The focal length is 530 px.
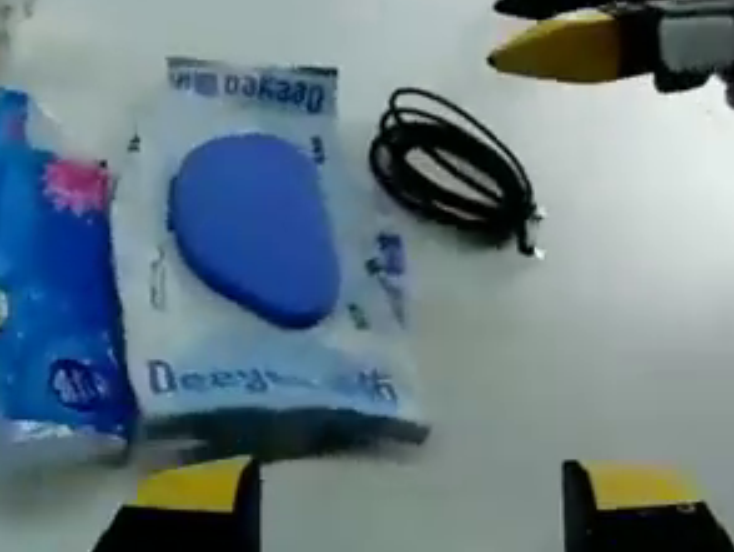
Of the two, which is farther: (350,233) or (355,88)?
(355,88)

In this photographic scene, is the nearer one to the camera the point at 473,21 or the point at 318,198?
the point at 318,198

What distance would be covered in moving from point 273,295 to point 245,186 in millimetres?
56

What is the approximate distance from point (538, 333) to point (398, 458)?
109 millimetres

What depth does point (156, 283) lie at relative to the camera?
0.595ft

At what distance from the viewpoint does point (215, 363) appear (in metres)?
0.173

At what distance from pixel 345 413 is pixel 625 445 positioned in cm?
15.1

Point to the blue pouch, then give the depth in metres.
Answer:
[265,241], 0.215 metres

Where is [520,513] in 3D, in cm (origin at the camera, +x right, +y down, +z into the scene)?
(6.0, 10.0, 20.0)

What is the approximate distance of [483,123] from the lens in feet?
1.220

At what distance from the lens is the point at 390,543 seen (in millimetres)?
176

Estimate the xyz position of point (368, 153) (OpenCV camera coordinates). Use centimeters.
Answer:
(0.0, -6.9, 29.8)

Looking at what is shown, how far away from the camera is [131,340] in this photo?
16.1cm

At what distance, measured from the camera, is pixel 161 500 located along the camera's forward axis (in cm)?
9.0

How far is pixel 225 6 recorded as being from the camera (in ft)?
1.117

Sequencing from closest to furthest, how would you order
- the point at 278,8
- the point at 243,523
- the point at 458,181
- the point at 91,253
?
the point at 243,523
the point at 91,253
the point at 458,181
the point at 278,8

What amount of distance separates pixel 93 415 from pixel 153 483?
0.234 feet

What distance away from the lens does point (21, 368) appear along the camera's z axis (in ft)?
0.456
